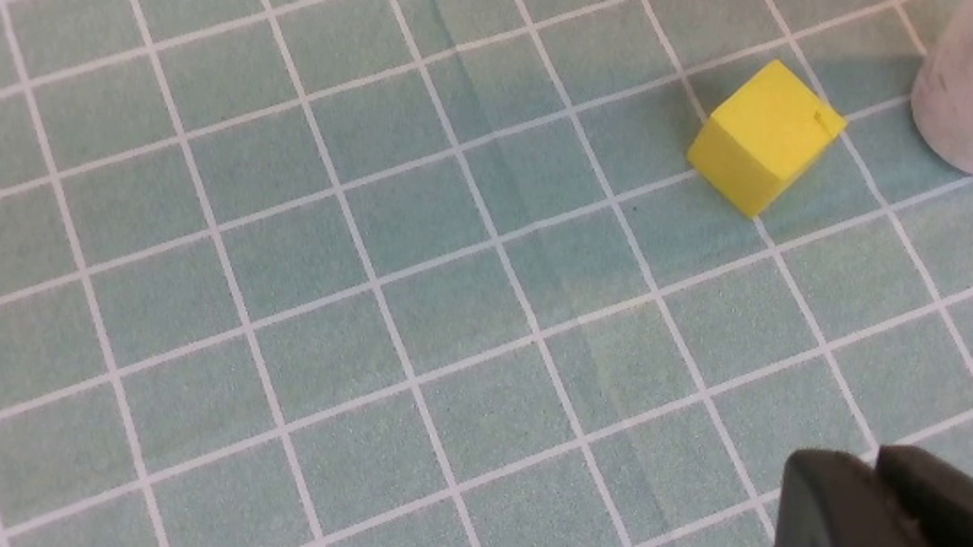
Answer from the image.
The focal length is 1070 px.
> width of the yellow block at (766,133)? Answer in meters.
The yellow block at (766,133): about 0.048 m.
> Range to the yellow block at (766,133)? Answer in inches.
14.8 in from the camera.
